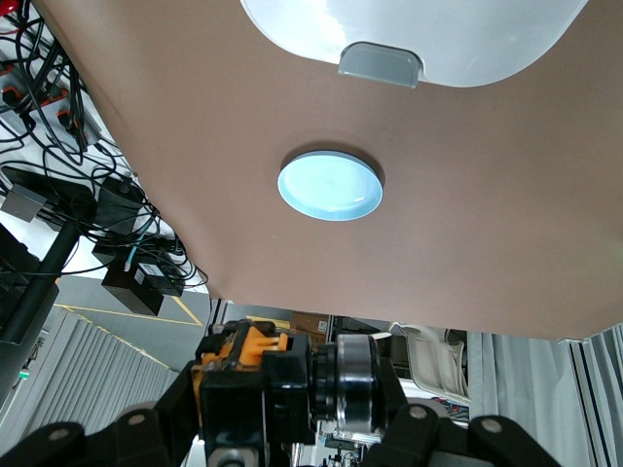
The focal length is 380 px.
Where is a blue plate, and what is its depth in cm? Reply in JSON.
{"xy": [328, 185], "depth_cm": 67.2}
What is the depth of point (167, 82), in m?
0.532
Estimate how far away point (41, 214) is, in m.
0.891
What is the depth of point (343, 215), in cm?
72.5
